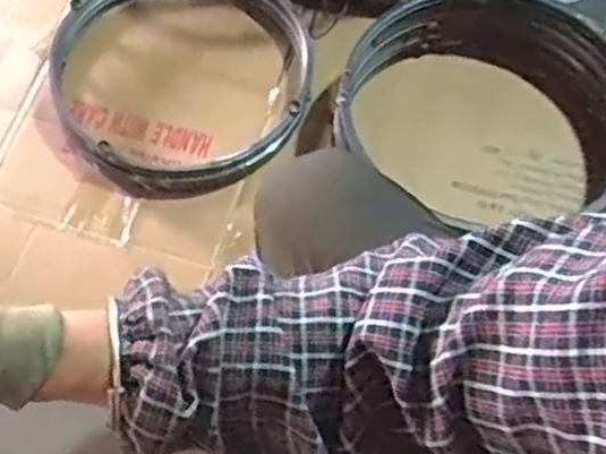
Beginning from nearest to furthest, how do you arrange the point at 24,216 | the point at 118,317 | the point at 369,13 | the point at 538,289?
the point at 538,289
the point at 118,317
the point at 24,216
the point at 369,13

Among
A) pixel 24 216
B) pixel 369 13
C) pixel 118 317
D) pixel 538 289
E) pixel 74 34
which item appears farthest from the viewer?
pixel 369 13

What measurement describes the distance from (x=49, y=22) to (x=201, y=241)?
568 millimetres

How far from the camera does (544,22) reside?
1149 millimetres

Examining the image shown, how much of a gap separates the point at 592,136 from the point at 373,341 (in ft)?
3.027

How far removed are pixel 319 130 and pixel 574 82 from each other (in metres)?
0.380

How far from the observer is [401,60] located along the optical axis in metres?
1.175

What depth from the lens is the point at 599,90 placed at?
111.4cm

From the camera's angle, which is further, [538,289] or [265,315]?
[265,315]

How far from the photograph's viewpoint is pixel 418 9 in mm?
1150

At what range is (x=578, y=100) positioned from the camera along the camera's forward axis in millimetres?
1174

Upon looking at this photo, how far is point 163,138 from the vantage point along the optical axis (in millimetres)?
1148

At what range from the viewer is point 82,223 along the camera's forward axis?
108.2 centimetres

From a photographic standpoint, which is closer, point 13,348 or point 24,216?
point 13,348

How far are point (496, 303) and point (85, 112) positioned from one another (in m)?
0.933

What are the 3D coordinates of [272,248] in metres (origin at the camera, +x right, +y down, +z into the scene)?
(-0.026, 0.018, 0.618)

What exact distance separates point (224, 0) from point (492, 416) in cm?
105.7

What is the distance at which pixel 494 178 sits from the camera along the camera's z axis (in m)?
1.153

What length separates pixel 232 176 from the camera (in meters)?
1.092

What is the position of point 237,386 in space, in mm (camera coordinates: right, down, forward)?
(-33, 80, 369)

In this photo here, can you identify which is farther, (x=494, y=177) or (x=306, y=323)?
(x=494, y=177)

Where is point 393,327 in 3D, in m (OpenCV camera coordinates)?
(0.043, 0.049, 0.368)

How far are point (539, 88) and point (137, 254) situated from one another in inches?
26.60
